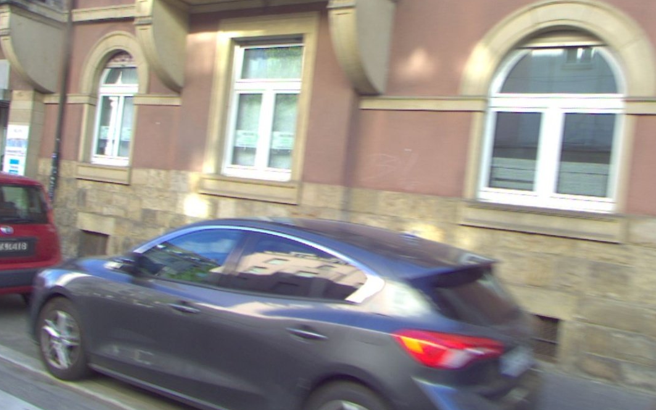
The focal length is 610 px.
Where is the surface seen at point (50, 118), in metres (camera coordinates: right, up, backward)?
(-5.23, 1.56, -11.56)

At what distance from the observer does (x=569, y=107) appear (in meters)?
6.83

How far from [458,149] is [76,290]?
450cm

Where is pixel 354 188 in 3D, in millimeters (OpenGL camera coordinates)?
(350, 213, -7961)

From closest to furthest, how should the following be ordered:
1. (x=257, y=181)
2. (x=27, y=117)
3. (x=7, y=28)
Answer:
(x=257, y=181) → (x=7, y=28) → (x=27, y=117)

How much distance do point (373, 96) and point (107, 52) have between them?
5.46 metres

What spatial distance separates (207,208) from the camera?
29.2ft

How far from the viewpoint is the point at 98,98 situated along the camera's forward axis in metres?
11.1

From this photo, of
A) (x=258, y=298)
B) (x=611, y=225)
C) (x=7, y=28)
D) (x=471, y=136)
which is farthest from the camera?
(x=7, y=28)

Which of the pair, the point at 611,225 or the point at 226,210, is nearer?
the point at 611,225

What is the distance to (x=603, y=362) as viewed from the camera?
6171 millimetres

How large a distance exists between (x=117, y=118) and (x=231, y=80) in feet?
9.68

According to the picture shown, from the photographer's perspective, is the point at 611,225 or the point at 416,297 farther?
the point at 611,225

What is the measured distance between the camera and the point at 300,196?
8.05 meters

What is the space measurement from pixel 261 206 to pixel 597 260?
14.1 ft

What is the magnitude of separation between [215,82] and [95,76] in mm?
3251

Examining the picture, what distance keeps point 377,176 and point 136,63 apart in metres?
5.04

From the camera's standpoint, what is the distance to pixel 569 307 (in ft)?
21.0

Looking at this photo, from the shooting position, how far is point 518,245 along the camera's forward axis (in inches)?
266

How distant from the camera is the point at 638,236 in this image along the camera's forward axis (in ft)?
20.1

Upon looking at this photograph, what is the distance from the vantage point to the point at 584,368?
20.6ft

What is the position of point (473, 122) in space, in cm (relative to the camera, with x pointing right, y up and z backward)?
(170, 93, -716)

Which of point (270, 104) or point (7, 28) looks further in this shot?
point (7, 28)
